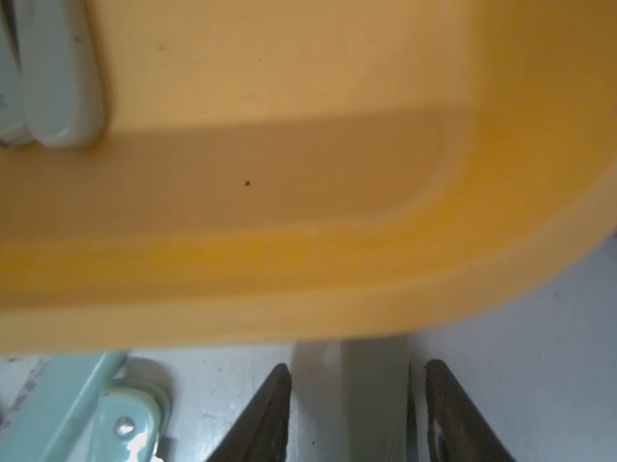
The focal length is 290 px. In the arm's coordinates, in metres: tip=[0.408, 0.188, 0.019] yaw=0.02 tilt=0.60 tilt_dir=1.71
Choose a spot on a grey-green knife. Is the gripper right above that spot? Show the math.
Grey-green knife: at (373, 397)
Spot straight below the gripper: (343, 375)
Offset right in the picture ~ 0.009 m
Offset up in the picture ~ -0.006 m
Picture right, in the arm's axes = (cos(yaw), sin(yaw)) = (cos(0.02), sin(0.02)) = (1.000, 0.020)
Picture up, in the arm's axes = (-sin(yaw), cos(yaw)) = (-0.020, 1.000)
Move = offset right * picture right + offset up * picture up = 0.009 * (1.000, 0.020) + (-0.006) * (-0.020, 1.000) = (0.009, -0.006) m
New position = tip + move = (0.408, 0.188) + (0.009, -0.006) = (0.417, 0.182) m
Length of the move = sqrt(0.009**2 + (-0.006)**2) = 0.011 m
Lined up (within 0.02 m)? 0.011 < 0.02, so yes
